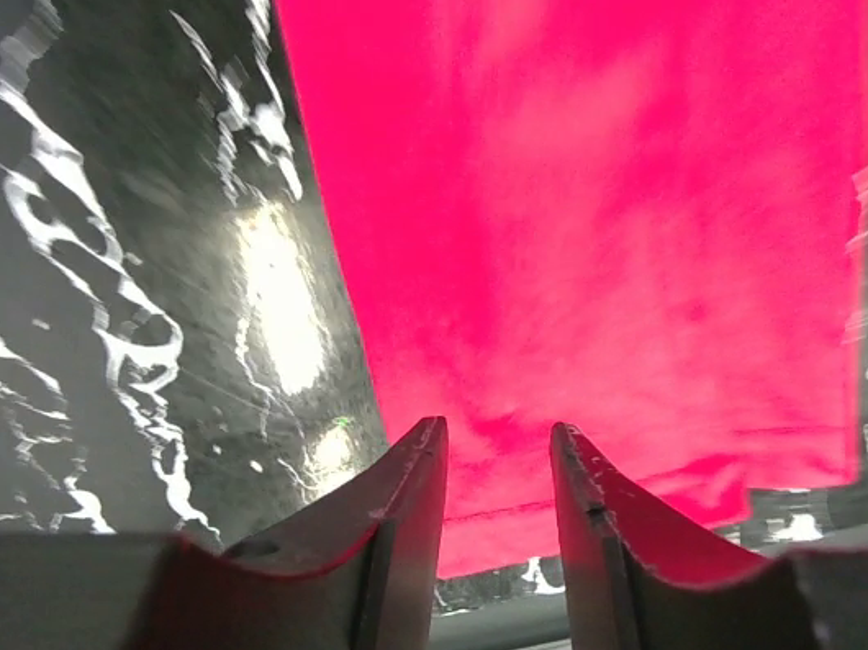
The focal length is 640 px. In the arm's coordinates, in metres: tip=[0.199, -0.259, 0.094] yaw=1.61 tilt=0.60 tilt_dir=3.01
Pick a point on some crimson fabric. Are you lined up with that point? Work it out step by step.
Crimson fabric: pixel (587, 164)
Spot straight below the gripper: (473, 350)
Error right in the image: about 0.038 m
Error up in the image: about 0.065 m
Image right, in the arm's axes = (cos(yaw), sin(yaw)) = (cos(1.61), sin(1.61)) = (-0.039, 0.999)
Image up, in the arm's axes = (-sin(yaw), cos(yaw)) = (-0.999, -0.039)
Move = error right * image right + error up * image up = 0.038 * (-0.039, 0.999) + 0.065 * (-0.999, -0.039) = (-0.066, 0.035) m
Target = tip + move = (0.199, -0.259) + (-0.066, 0.035) = (0.133, -0.224) m
Distance to move = sqrt((-0.066)^2 + 0.035^2) = 0.075 m
Lined up (within 0.02 m)? 0.075 >= 0.02, so no
